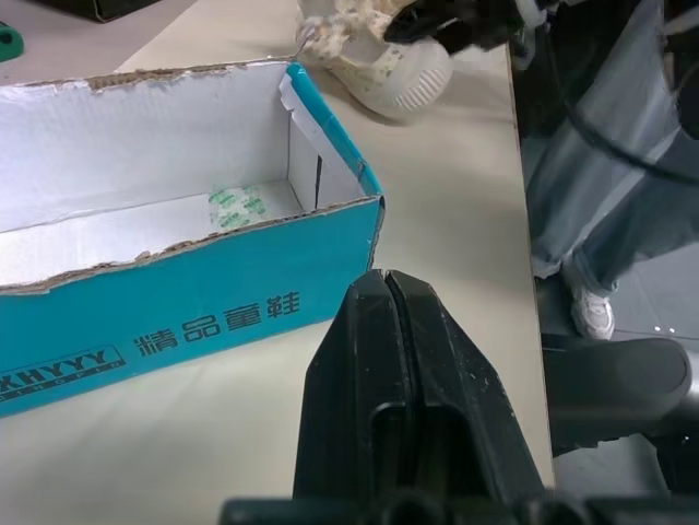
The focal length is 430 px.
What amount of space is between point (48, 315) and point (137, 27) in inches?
16.08

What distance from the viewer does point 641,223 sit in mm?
859

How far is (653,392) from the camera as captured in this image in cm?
38.5

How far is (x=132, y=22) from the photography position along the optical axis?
0.449m

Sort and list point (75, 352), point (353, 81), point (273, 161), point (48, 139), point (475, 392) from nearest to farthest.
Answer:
1. point (475, 392)
2. point (75, 352)
3. point (48, 139)
4. point (273, 161)
5. point (353, 81)

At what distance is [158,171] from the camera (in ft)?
0.871

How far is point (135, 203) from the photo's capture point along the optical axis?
275mm

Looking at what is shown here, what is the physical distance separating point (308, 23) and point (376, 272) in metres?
0.343

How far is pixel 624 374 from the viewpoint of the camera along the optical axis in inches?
16.06

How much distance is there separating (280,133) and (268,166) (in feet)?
0.088

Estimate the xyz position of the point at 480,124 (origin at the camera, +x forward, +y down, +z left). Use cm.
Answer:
(37.9, -12.3, -11.5)

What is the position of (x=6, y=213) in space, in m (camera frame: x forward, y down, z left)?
(0.246, -0.028, 0.200)

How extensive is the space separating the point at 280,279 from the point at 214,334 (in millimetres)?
46

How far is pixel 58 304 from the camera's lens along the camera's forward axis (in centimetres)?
15.0

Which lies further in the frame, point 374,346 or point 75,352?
point 75,352

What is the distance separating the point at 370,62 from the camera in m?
0.357

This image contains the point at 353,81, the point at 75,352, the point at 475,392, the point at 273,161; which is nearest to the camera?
the point at 475,392

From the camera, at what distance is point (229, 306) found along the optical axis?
0.193 m

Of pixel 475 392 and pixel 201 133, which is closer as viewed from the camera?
pixel 475 392

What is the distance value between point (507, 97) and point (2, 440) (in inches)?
17.74

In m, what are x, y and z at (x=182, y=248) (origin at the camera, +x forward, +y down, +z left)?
(0.155, -0.005, 0.060)

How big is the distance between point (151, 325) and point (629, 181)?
915mm

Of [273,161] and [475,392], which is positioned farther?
[273,161]
